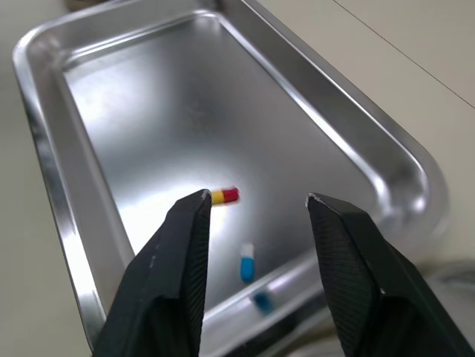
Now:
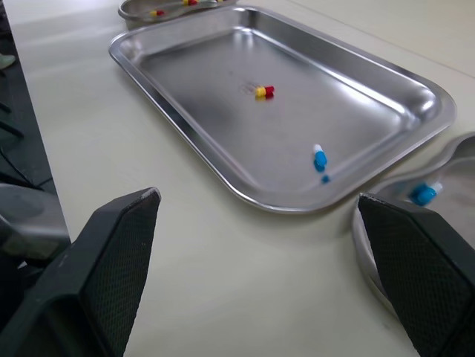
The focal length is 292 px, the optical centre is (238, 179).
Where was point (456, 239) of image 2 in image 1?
on the gripper
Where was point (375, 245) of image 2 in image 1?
on the gripper
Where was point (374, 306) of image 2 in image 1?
out of view
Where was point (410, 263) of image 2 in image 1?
on the gripper
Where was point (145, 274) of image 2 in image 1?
on the gripper
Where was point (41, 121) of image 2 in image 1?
out of view
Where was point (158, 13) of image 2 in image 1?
out of view
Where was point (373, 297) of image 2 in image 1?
out of view
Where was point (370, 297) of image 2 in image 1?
out of view
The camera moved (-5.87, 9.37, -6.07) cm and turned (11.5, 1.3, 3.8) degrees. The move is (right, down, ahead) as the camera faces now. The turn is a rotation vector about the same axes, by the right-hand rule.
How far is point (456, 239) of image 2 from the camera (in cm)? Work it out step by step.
Same point in image 1: it moves with the camera, so can't triangulate
Depth ≈ 6.6 cm
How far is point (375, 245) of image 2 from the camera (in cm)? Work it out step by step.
Same point in image 1: it moves with the camera, so can't triangulate
Depth ≈ 9.2 cm
